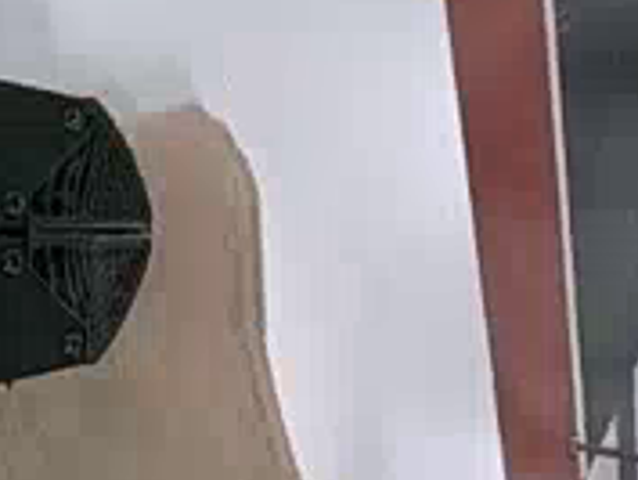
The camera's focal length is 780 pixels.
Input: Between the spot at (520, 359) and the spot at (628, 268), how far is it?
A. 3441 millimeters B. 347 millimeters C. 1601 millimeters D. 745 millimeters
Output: C
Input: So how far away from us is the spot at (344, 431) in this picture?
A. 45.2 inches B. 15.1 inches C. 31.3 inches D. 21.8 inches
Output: B
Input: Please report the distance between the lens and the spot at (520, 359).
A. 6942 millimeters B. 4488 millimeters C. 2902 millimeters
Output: C
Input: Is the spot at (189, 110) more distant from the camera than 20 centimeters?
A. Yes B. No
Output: A
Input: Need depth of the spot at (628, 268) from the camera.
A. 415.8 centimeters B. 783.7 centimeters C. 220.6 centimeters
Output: A
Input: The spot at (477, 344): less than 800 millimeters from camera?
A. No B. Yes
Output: B
